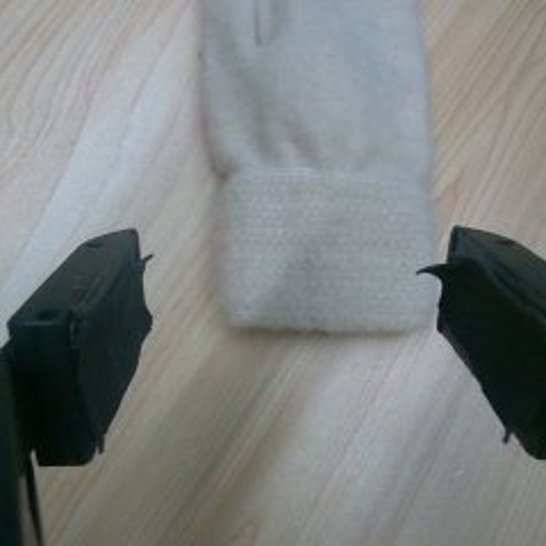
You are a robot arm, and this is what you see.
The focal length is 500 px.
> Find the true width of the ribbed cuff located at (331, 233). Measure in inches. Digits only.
2.0
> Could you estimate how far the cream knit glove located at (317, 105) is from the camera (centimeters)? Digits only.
16.6
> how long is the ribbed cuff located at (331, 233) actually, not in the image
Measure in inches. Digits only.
2.9
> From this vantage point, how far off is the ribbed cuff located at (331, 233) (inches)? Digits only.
6.4
